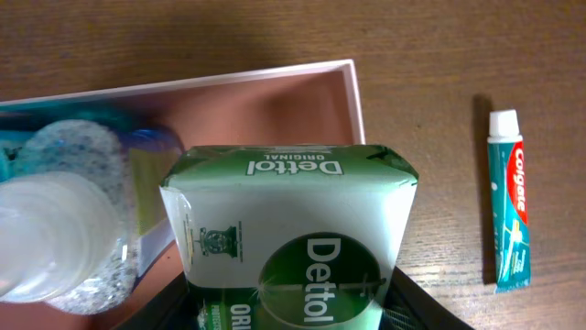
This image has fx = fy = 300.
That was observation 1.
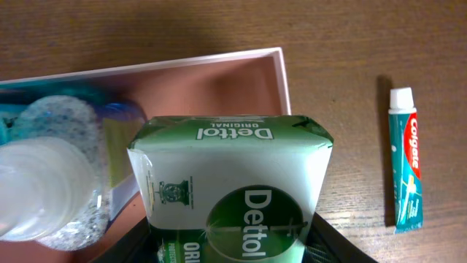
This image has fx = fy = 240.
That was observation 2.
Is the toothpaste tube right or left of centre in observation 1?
Right.

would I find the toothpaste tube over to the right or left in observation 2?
Right.

